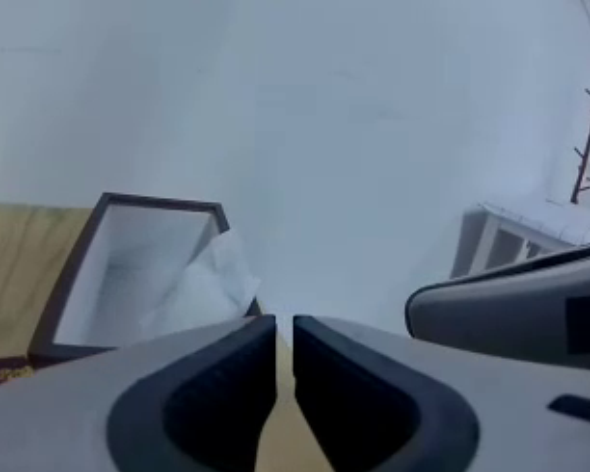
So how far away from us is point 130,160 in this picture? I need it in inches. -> Approximately 15.7 in.
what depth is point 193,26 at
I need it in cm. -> The camera is 34.9 cm from point 193,26.
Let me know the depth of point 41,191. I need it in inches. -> Maybe 13.8 in.
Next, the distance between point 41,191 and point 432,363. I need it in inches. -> The distance is about 20.0 in.
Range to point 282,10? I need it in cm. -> Roughly 39.6 cm from the viewpoint.
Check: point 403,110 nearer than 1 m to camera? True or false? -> true
